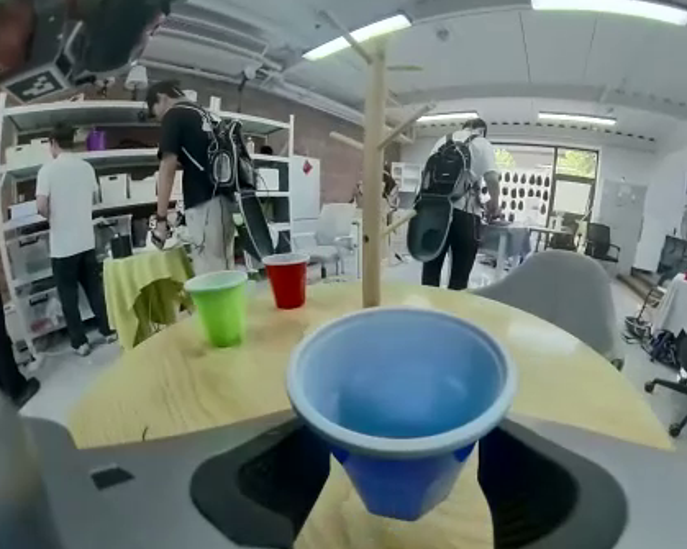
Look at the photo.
Camera distance of the spot at pixel (230, 130)?
About 4.2 feet.
Camera distance of the spot at pixel (596, 249)?
About 9.5 feet.
Camera distance of the spot at pixel (263, 308)?
About 1.4 feet.
Camera distance of the spot at pixel (489, 169)?
About 4.7 feet.
